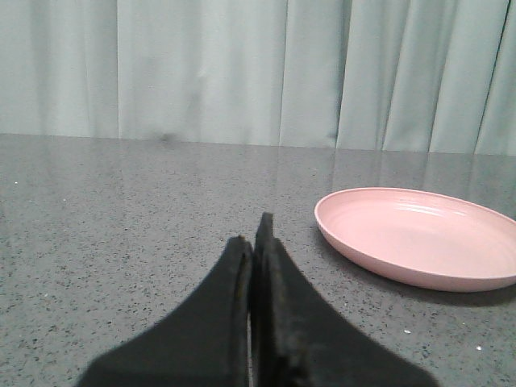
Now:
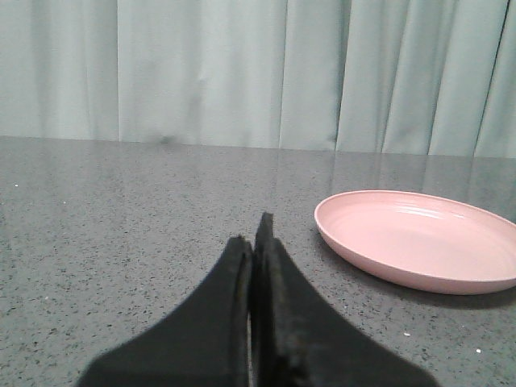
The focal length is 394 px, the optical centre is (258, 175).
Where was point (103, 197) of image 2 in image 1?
[103, 195]
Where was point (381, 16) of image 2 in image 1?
[382, 13]
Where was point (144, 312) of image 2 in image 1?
[144, 309]
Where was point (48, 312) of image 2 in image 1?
[48, 309]
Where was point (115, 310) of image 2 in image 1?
[115, 307]
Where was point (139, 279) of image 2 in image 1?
[139, 276]
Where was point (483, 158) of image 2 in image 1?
[483, 155]
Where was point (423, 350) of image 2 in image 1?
[424, 347]
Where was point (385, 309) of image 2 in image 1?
[386, 306]
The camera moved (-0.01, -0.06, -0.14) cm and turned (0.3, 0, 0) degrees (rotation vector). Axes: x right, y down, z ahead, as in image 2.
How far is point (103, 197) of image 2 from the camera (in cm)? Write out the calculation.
In image 1: (103, 195)
Lens distortion: small
Without the rotation = (103, 195) rotated by (-0.3, 0, 0) degrees = (103, 197)
Shift in x = 103 - 103 = 0 px, too small to triangulate
Estimated depth ~ 48.7 cm
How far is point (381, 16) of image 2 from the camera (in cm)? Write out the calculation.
In image 1: (382, 13)
Lens distortion: small
Without the rotation = (382, 13) rotated by (-0.3, 0, 0) degrees = (382, 15)
Shift in x = 382 - 381 = 1 px, too small to triangulate
Estimated depth ~ 72.1 cm
